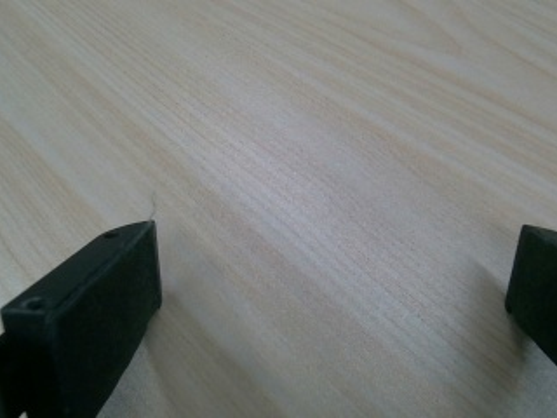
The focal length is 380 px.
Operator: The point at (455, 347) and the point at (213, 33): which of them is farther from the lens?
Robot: the point at (213, 33)
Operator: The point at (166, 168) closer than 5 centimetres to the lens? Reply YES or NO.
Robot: NO
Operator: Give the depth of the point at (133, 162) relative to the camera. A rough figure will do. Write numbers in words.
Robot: twelve centimetres
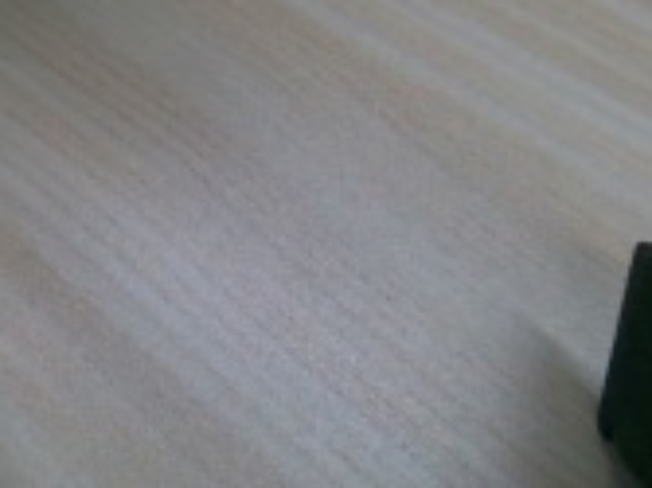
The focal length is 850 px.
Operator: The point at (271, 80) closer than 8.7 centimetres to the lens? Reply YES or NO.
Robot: NO
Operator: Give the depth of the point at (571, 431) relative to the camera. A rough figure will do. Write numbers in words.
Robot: eleven centimetres
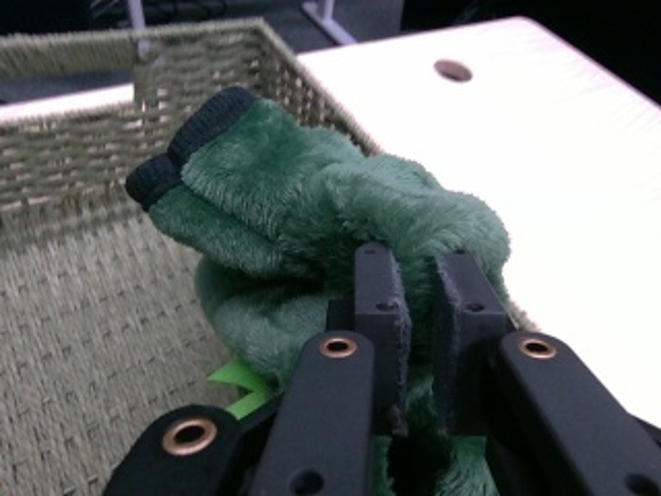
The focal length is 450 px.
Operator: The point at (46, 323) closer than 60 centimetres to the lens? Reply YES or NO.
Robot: YES
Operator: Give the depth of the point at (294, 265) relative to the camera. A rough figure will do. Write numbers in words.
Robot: fifteen centimetres
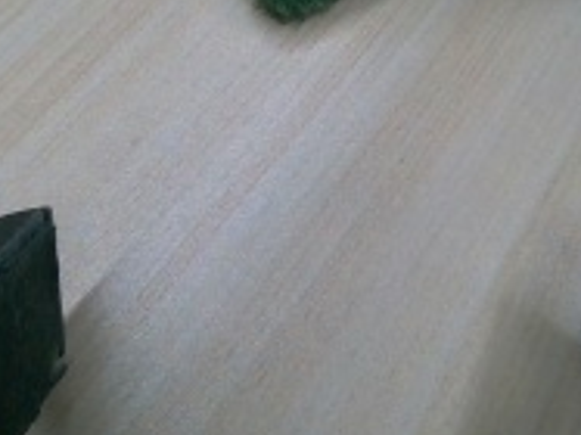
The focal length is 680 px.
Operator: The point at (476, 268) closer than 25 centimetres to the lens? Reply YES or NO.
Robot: YES
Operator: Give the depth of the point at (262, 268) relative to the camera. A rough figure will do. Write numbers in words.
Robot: eleven centimetres
